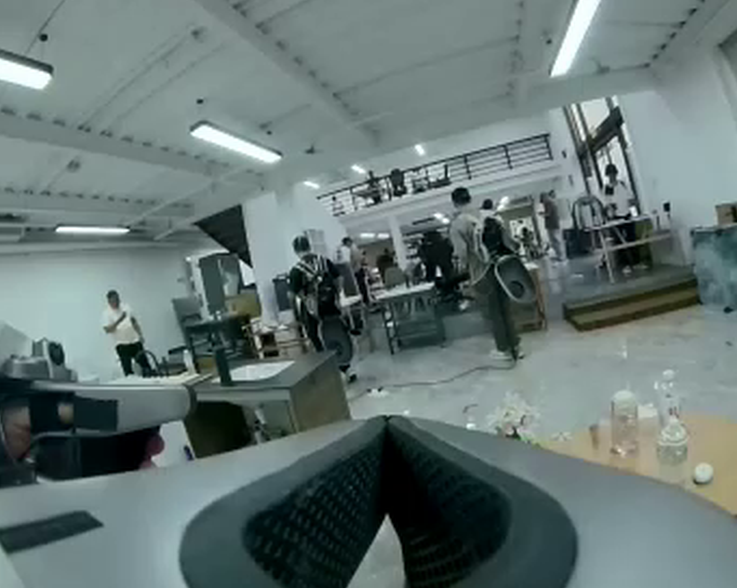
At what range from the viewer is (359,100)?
3.066m

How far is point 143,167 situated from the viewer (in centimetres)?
337.0

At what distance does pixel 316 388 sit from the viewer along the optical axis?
1.528 meters

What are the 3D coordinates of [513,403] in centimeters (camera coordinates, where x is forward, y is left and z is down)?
(97.6, -45.9, 36.0)

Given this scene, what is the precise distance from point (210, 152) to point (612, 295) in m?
4.870

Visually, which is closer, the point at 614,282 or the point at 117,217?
the point at 614,282

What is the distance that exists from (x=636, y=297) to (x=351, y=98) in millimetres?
3713

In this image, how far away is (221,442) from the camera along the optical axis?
181.6 cm

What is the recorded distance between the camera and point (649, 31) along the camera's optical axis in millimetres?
1962

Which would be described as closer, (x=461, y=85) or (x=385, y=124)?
(x=461, y=85)

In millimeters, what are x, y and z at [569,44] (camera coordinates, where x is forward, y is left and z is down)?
(1819, -1525, -1907)

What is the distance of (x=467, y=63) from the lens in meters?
2.617

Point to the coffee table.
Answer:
(727,459)

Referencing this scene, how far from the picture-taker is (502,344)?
2.952 meters

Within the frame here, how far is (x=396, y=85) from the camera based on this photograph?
289.4cm

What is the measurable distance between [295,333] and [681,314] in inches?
175.44

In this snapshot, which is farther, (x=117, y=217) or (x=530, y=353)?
(x=117, y=217)

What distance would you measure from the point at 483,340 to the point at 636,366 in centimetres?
189.8
